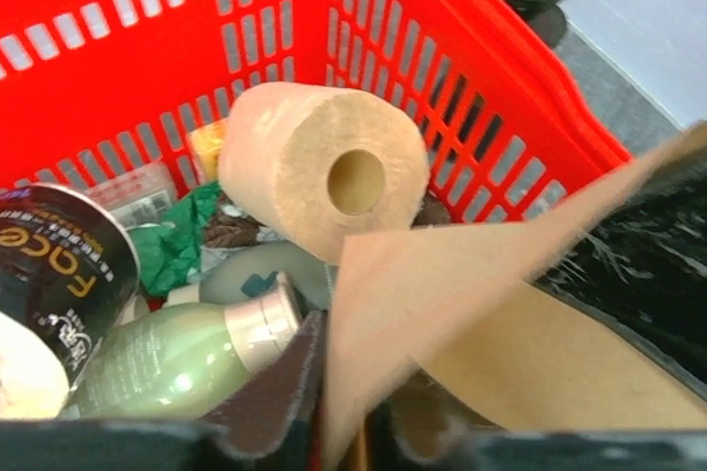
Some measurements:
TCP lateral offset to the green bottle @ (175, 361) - 4.2 inches left.
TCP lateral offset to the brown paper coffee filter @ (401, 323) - 0.5 inches right.
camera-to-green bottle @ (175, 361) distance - 13.2 inches.
